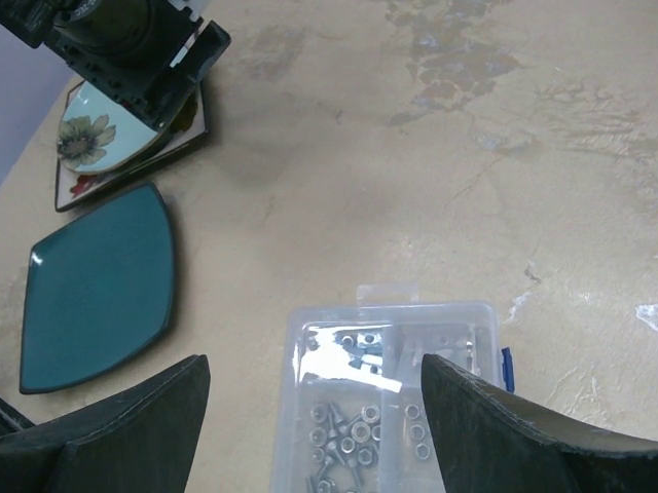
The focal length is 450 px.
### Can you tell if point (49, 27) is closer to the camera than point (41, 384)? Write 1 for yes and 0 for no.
1

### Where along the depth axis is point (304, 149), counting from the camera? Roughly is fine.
about 42 cm

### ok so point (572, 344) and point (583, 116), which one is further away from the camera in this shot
point (583, 116)

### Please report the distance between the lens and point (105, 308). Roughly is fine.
about 41 cm

